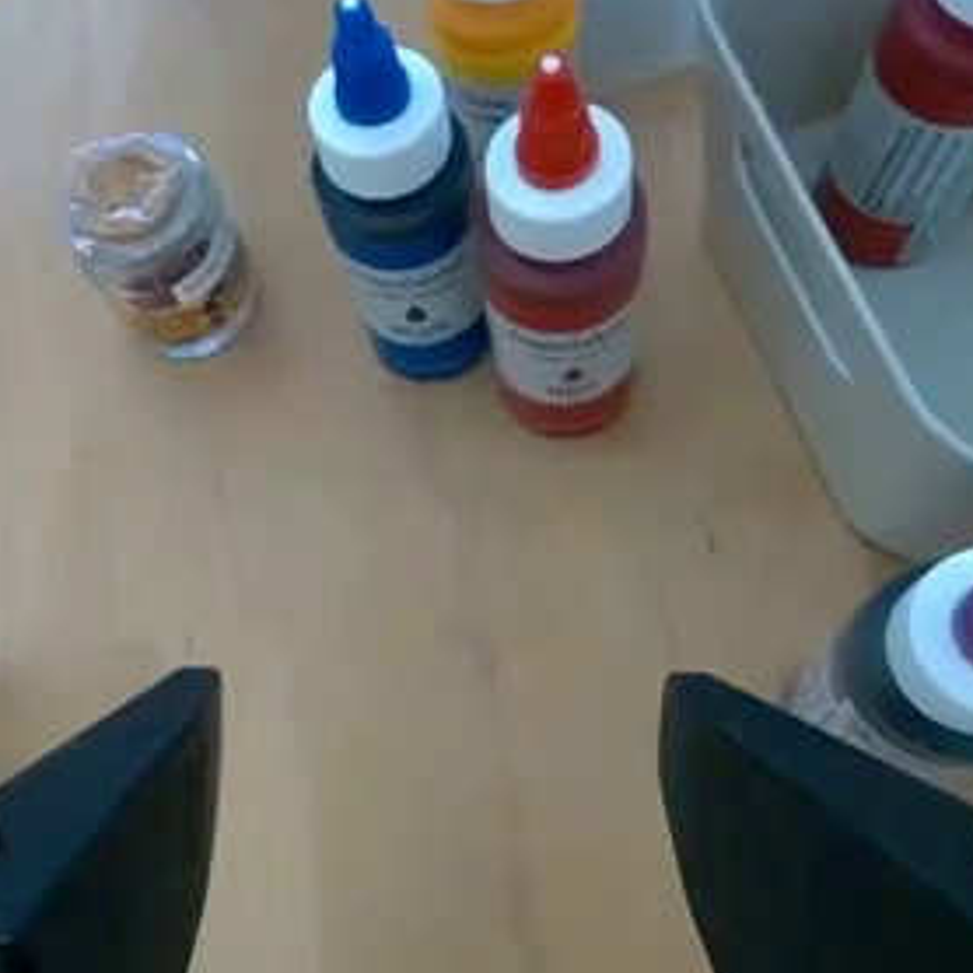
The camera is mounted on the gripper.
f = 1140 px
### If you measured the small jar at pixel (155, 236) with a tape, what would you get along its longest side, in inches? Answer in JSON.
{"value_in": 2.4}

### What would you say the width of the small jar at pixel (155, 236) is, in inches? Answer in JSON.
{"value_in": 1.5}

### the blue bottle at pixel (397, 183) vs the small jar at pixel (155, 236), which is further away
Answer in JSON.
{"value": "small jar"}

